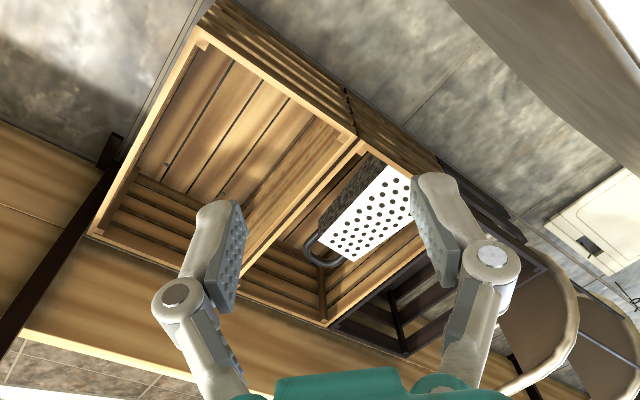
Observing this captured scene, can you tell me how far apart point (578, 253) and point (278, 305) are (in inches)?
29.74

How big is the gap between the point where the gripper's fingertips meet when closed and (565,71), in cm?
26.5

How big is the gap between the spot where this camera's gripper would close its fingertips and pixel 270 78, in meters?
0.352

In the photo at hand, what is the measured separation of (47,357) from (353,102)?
117.1cm

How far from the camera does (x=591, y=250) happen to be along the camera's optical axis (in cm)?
94.2

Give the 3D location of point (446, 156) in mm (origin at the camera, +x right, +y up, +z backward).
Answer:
(253, 87, -738)

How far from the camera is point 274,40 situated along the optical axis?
55.7 cm

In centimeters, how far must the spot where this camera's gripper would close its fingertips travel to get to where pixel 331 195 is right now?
65.0

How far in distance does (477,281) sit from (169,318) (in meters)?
0.072

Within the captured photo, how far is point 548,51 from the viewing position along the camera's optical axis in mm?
269

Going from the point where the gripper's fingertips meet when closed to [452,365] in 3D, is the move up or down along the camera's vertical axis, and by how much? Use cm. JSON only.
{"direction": "down", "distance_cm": 2.8}

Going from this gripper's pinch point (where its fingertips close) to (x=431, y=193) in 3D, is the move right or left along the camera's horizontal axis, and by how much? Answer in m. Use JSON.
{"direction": "right", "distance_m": 0.031}

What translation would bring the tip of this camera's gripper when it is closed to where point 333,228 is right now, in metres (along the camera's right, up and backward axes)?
(0.021, -0.044, -0.512)

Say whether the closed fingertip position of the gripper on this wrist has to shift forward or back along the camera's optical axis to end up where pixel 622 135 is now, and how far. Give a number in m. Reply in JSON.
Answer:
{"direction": "forward", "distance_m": 0.194}

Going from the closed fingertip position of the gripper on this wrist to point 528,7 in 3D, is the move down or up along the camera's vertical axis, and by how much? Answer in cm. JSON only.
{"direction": "up", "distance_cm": 11.7}

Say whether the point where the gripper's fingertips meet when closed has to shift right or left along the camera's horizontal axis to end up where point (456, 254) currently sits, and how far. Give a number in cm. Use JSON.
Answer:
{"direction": "right", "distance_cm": 3.2}

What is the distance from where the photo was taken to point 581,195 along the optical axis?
32.47 inches

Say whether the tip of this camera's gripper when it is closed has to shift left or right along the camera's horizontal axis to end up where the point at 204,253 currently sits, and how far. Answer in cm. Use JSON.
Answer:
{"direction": "left", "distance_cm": 3.4}

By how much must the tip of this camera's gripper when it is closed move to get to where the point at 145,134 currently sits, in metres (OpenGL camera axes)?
(-0.224, 0.088, -0.348)

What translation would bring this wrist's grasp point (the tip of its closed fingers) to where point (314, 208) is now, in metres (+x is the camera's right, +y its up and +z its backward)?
(-0.014, -0.013, -0.672)
